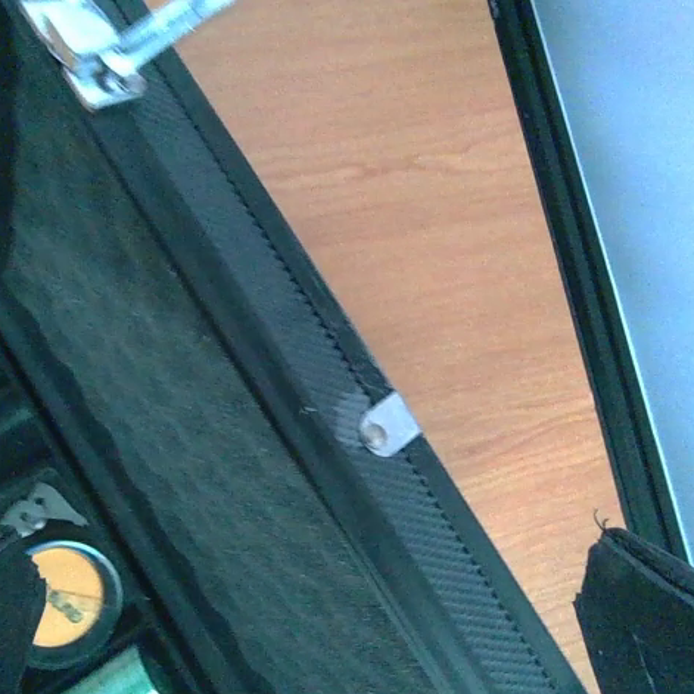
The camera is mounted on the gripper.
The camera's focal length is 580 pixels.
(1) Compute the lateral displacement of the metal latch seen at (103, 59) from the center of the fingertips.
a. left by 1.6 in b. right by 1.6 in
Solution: a.
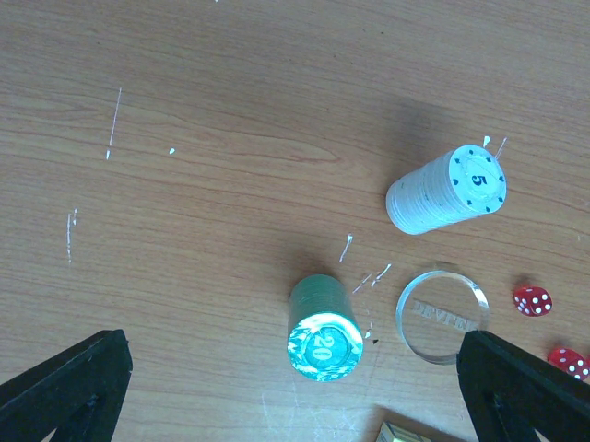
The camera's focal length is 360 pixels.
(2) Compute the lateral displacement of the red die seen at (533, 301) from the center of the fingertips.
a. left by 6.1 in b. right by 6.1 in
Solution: b.
